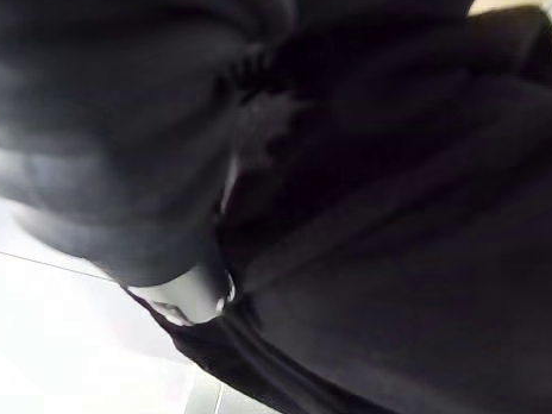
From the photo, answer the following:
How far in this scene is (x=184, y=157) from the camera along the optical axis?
0.235 ft

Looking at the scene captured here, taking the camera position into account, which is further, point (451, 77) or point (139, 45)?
point (451, 77)

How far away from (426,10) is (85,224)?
0.294 feet

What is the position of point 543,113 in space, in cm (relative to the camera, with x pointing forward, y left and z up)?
(9.7, -6.4, 2.2)

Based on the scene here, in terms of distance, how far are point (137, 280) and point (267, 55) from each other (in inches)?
2.37

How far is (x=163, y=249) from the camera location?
8.4cm

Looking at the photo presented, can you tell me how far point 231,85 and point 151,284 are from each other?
5.2 centimetres

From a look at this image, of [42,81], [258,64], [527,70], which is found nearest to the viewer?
[42,81]

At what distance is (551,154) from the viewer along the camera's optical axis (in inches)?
3.81

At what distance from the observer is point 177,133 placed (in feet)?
0.223

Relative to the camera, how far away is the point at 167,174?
0.071 m

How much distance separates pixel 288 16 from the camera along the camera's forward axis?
0.066m

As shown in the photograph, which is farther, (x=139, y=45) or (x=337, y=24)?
(x=337, y=24)

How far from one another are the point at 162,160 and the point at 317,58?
0.052 m

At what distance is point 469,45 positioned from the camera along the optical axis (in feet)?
0.327

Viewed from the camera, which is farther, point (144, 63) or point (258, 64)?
point (258, 64)

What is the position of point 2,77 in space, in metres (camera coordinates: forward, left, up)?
(0.051, 0.037, 0.017)

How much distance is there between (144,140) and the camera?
0.064 metres

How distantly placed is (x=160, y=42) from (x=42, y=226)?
45 mm

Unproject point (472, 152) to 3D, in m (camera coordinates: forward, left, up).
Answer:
(0.099, -0.049, 0.013)

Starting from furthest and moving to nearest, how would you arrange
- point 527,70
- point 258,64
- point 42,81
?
1. point 527,70
2. point 258,64
3. point 42,81

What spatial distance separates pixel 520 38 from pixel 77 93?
0.382ft

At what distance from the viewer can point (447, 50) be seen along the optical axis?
9.8cm
